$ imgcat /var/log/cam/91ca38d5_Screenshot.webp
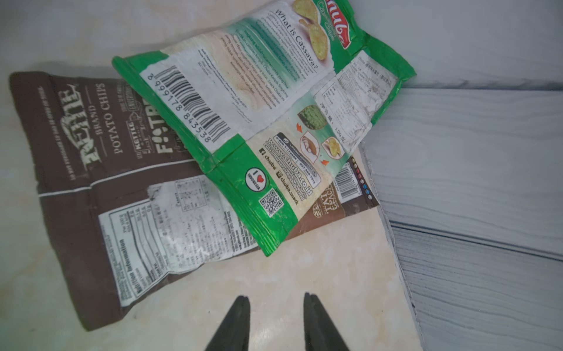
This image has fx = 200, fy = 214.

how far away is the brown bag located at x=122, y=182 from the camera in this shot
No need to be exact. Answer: 6 inches.
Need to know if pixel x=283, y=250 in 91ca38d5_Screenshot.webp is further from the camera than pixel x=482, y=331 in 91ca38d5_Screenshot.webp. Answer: No.
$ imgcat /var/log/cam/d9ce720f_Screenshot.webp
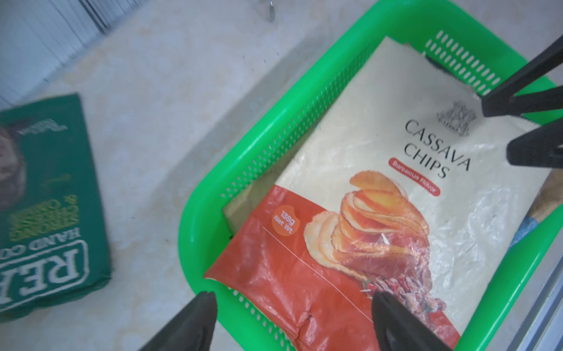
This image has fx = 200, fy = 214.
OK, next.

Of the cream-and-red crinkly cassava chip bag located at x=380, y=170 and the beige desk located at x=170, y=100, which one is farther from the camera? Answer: The beige desk.
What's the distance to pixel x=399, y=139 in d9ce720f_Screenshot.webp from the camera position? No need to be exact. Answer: 7 inches.
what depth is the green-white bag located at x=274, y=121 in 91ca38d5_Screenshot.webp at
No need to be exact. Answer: 8 inches.
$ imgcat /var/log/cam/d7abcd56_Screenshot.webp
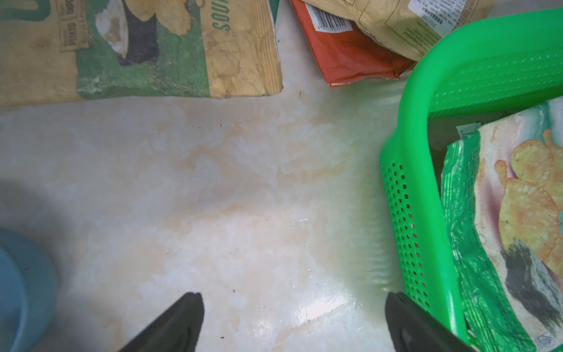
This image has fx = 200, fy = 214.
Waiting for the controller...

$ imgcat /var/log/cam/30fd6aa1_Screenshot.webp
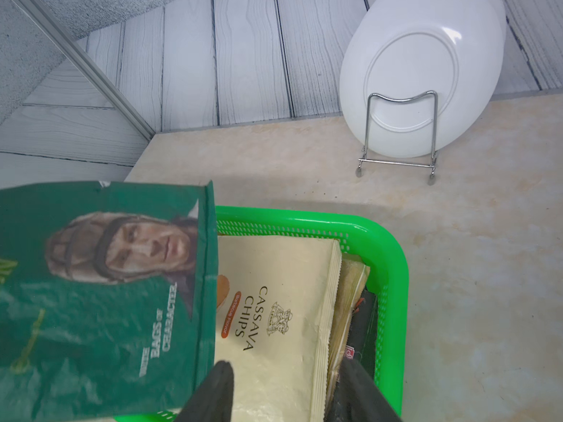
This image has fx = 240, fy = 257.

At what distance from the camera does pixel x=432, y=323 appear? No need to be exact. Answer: 11 inches.
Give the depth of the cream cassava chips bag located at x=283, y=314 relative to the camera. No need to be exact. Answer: 10 inches.
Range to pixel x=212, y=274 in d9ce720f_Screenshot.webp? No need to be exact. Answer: 6 inches.
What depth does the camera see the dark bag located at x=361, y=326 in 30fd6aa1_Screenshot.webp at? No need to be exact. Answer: 9 inches.
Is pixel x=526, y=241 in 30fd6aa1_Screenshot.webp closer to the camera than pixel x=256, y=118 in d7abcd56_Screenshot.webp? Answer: No.
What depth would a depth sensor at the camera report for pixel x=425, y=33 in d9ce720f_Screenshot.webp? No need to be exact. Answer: 9 inches.
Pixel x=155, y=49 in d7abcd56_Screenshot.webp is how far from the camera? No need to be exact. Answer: 5 inches.
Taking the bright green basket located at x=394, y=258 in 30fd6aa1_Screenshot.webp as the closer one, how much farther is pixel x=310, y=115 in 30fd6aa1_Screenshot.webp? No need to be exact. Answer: 13 inches.
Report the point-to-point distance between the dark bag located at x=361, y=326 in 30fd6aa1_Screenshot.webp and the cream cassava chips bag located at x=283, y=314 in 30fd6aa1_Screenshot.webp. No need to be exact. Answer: 3 inches.
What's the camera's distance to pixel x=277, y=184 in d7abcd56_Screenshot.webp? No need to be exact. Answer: 8 inches.
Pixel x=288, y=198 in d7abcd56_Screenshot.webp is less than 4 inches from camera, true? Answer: No.
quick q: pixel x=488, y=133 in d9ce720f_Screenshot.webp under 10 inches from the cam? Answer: Yes.
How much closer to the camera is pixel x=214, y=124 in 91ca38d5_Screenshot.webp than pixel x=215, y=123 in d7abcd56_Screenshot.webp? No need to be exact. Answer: 1 inch.
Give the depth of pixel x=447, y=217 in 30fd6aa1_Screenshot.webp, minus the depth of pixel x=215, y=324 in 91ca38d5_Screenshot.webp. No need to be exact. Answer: 6 inches.
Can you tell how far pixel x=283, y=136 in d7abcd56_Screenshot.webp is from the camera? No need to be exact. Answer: 8 inches.
